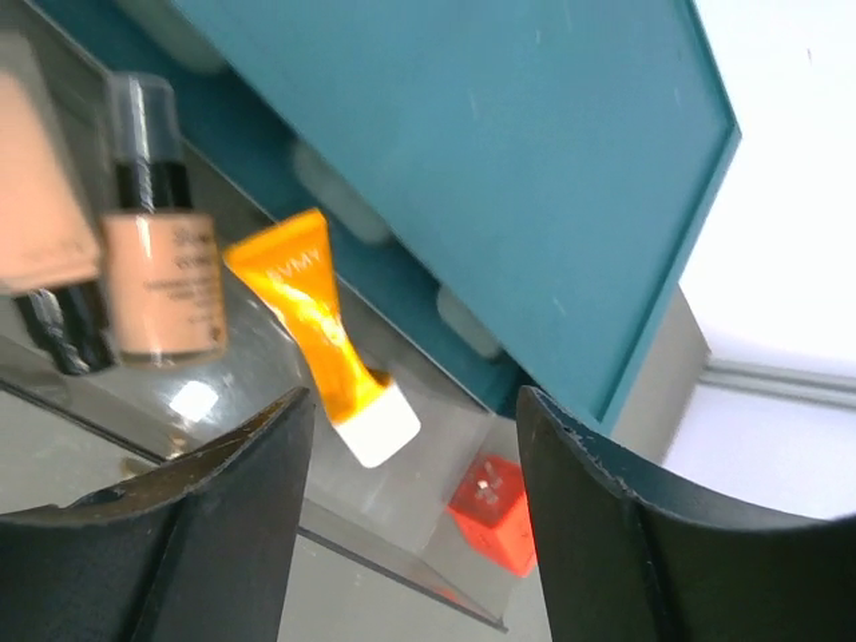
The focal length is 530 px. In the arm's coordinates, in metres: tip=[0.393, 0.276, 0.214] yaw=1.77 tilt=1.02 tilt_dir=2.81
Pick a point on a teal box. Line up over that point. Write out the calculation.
Teal box: at (542, 146)
Going straight down, the gripper lands at: (345, 380)
Error right in the picture ~ 0.098 m
Error up in the picture ~ 0.096 m
Picture right, in the arm's axes = (cos(yaw), sin(yaw)) = (cos(1.77), sin(1.77)) = (-0.198, 0.980)
Picture up, in the arm's axes = (-sin(yaw), cos(yaw)) = (-0.980, -0.198)
Move = error right * picture right + error up * picture up = 0.098 * (-0.198, 0.980) + 0.096 * (-0.980, -0.198) = (-0.113, 0.077) m
New position = tip + move = (0.393, 0.276) + (-0.113, 0.077) = (0.280, 0.353) m
Length of the move = sqrt((-0.113)**2 + 0.077**2) = 0.137 m
Lined up to begin with (within 0.02 m)? 0.137 >= 0.02, so no
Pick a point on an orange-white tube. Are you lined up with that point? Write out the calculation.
Orange-white tube: at (284, 261)
Going straight down, the gripper lands at: (345, 380)
Error right in the picture ~ 0.005 m, after correcting for the viewing angle (in raw pixels, the point is left of the landing spot)
Error up in the picture ~ 0.043 m
Picture right, in the arm's axes = (cos(yaw), sin(yaw)) = (cos(1.77), sin(1.77)) = (-0.198, 0.980)
Picture up, in the arm's axes = (-sin(yaw), cos(yaw)) = (-0.980, -0.198)
Move = error right * picture right + error up * picture up = 0.005 * (-0.198, 0.980) + 0.043 * (-0.980, -0.198) = (-0.043, -0.004) m
New position = tip + move = (0.393, 0.276) + (-0.043, -0.004) = (0.350, 0.272) m
Length of the move = sqrt((-0.043)**2 + (-0.004)**2) = 0.043 m
Lined up (within 0.02 m)? 0.043 >= 0.02, so no
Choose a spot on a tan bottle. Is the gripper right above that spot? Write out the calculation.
Tan bottle: at (165, 284)
Going straight down, the gripper lands at: (345, 380)
Error right in the picture ~ -0.045 m
Error up in the picture ~ 0.031 m
Picture right, in the arm's axes = (cos(yaw), sin(yaw)) = (cos(1.77), sin(1.77)) = (-0.198, 0.980)
Picture up, in the arm's axes = (-sin(yaw), cos(yaw)) = (-0.980, -0.198)
Move = error right * picture right + error up * picture up = -0.045 * (-0.198, 0.980) + 0.031 * (-0.980, -0.198) = (-0.021, -0.050) m
New position = tip + move = (0.393, 0.276) + (-0.021, -0.050) = (0.372, 0.226) m
Length of the move = sqrt((-0.021)**2 + (-0.050)**2) = 0.054 m
Lined up (within 0.02 m)? 0.054 >= 0.02, so no
